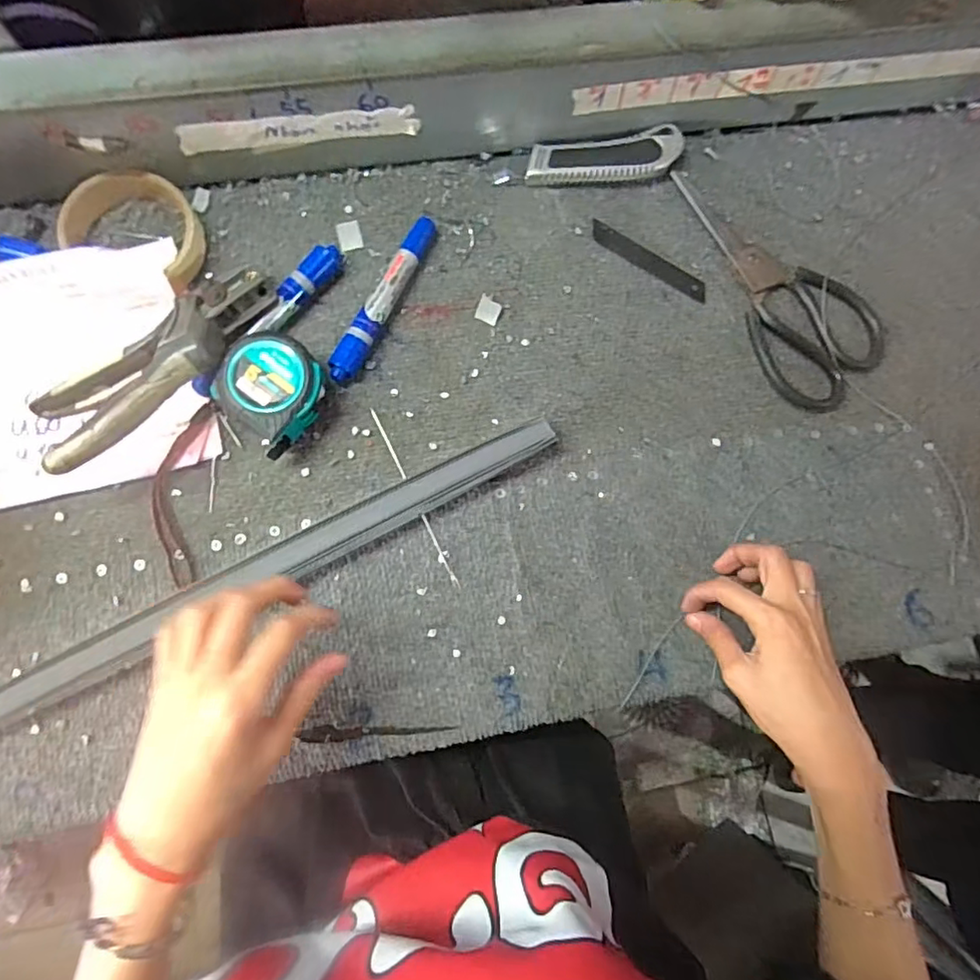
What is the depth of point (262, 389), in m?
0.362
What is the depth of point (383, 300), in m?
0.406
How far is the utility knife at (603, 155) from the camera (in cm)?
44.0
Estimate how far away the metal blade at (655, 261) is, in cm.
44.1
